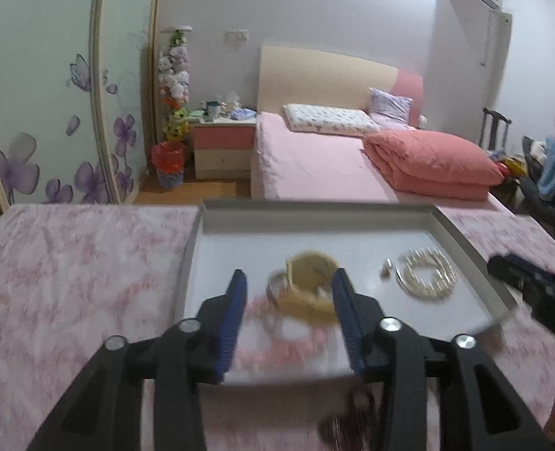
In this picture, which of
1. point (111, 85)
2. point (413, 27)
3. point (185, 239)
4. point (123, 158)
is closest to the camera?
point (185, 239)

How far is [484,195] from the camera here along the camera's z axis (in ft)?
3.712

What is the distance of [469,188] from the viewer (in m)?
1.102

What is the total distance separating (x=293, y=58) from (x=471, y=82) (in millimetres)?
2036

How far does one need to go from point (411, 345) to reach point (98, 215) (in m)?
0.389

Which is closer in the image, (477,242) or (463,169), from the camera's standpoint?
(477,242)

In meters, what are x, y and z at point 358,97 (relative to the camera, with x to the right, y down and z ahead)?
(0.684, -1.082, 1.936)

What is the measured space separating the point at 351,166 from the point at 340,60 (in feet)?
3.710

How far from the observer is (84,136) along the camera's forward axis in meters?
0.998

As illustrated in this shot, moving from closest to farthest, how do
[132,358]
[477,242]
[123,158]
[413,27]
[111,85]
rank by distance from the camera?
[132,358] < [477,242] < [111,85] < [123,158] < [413,27]

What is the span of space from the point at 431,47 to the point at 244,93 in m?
1.869

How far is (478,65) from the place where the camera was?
5.889 feet

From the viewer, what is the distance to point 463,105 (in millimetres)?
2081

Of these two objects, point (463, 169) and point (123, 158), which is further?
point (123, 158)

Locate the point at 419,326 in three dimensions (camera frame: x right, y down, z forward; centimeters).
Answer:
(13.6, 10.0, 21.1)

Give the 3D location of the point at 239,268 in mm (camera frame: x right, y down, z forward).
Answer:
(-39, 44, 264)

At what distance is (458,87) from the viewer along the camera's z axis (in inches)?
77.18

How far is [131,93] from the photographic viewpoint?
142.0 cm

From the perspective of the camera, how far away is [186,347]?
0.068 m

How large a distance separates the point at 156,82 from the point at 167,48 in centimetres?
29.3

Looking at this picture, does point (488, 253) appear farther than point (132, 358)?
Yes

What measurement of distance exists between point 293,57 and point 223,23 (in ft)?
2.132

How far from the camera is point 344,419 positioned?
0.142m
